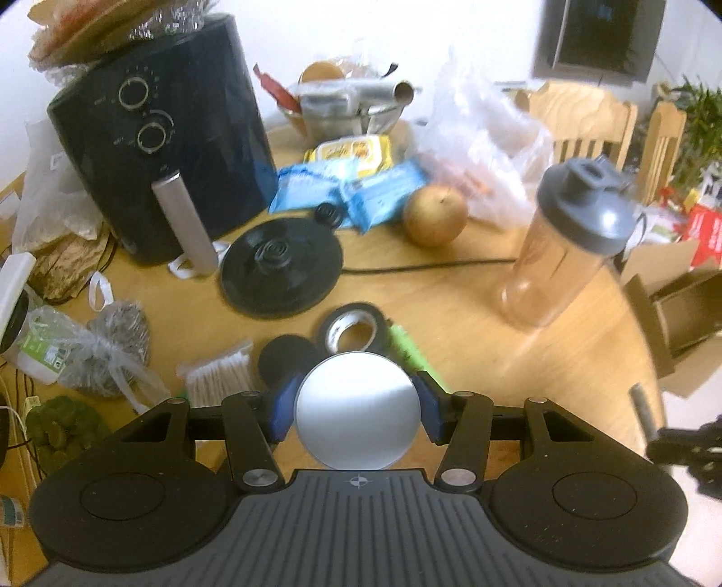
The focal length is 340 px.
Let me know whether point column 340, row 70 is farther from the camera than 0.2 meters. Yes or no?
Yes.
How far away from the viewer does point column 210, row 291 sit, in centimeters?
About 35.4 centimeters.
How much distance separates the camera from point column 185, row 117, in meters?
About 0.271 meters.
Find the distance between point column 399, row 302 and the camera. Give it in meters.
About 0.342 meters.
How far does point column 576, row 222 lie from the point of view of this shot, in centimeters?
About 19.3 centimeters.
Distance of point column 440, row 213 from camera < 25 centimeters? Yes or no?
No.
